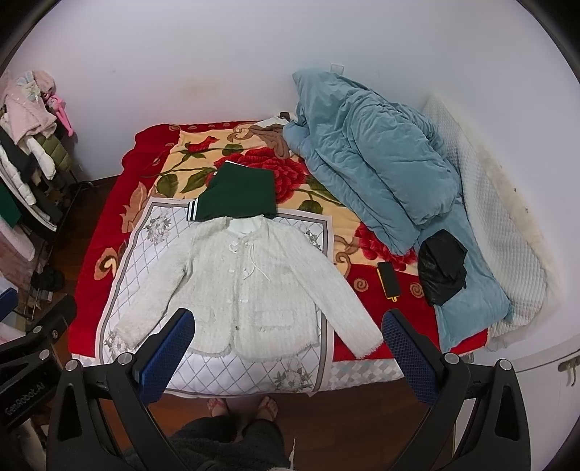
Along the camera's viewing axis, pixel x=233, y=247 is 0.973 m out.
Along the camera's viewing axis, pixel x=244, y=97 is 1.288 m out.
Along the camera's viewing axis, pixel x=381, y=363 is 0.754 m out.
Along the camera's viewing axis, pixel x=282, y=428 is 1.003 m out.
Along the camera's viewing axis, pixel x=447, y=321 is 0.829 m out.
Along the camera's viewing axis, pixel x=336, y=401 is 1.117 m out.
